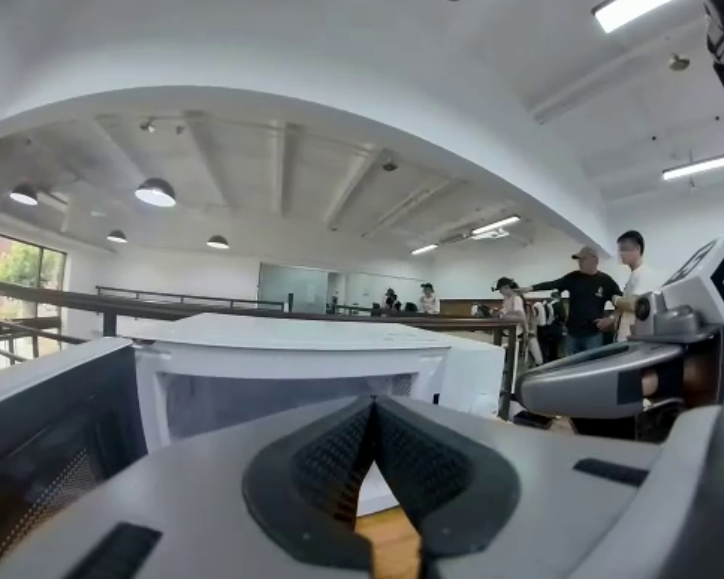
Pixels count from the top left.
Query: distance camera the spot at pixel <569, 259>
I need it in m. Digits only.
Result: 3.344
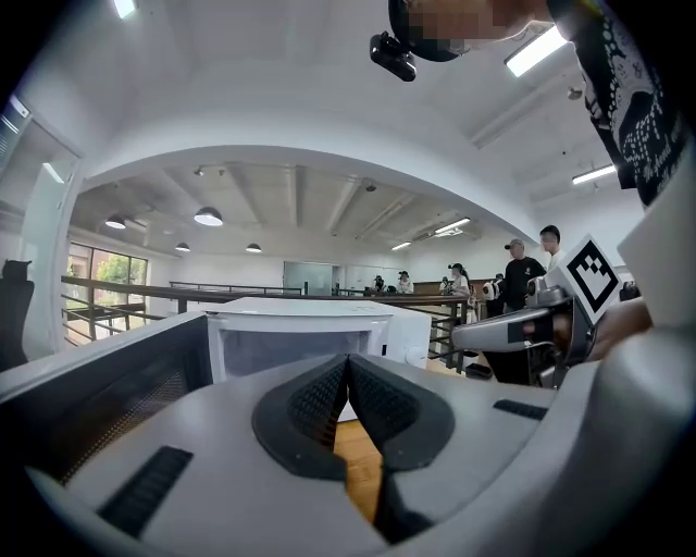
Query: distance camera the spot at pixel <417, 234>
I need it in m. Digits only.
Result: 4.779
